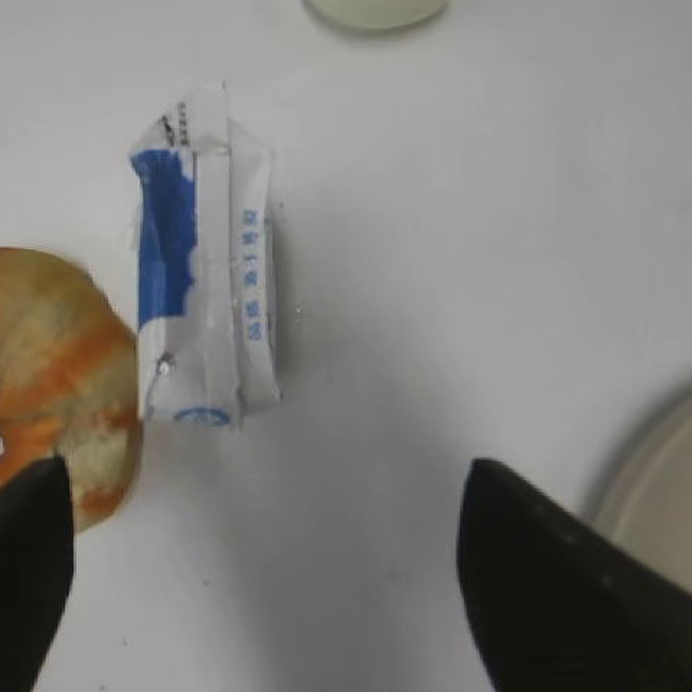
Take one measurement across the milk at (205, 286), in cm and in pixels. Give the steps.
Actual size ≈ 7.6 cm
Edges: (199, 92), (210, 425)
Apparent size = sqrt((210 - 199)^2 + (425 - 92)^2) = 333 px
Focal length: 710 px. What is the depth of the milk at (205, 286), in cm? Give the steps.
Depth = focal length * actual size / apparent size = 710 * 7.6 / 333 = 16.2 cm
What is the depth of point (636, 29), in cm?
27.4
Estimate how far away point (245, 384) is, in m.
0.16
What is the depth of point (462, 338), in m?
0.26
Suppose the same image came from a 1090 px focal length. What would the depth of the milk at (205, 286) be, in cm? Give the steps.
Depth = focal length * actual size / apparent size = 1090 * 7.6 / 333 = 24.9 cm
